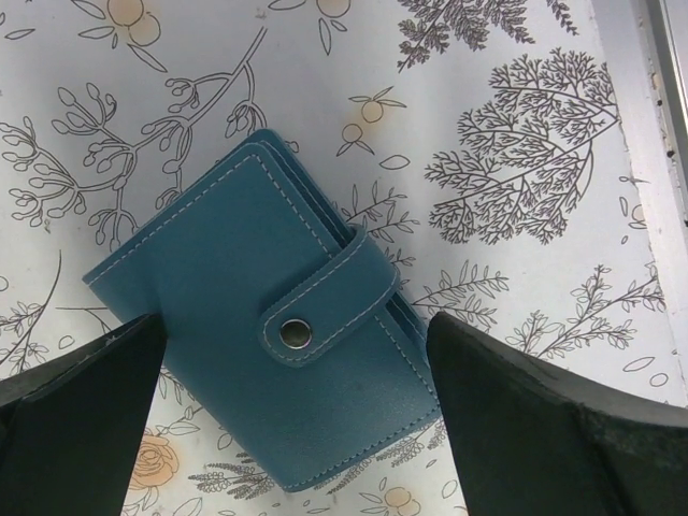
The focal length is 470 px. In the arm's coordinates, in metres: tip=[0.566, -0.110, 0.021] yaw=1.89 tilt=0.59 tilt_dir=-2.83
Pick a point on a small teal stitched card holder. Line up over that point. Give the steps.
Small teal stitched card holder: pixel (244, 270)
Going straight down, the gripper lands at: (293, 320)
Gap right in the picture ~ -0.015 m
Gap up in the picture ~ 0.020 m
Picture right, in the arm's axes = (cos(yaw), sin(yaw)) = (cos(1.89), sin(1.89)) = (-0.314, 0.949)
Picture up, in the arm's axes = (-sin(yaw), cos(yaw)) = (-0.949, -0.314)
Move = gap right * picture right + gap up * picture up = -0.015 * (-0.314, 0.949) + 0.020 * (-0.949, -0.314) = (-0.014, -0.021) m
Target = tip + move = (0.566, -0.110) + (-0.014, -0.021) = (0.552, -0.131) m
Length of the move = sqrt((-0.014)**2 + (-0.021)**2) = 0.025 m
Lined up before moving (within 0.02 m)? 0.025 >= 0.02, so no
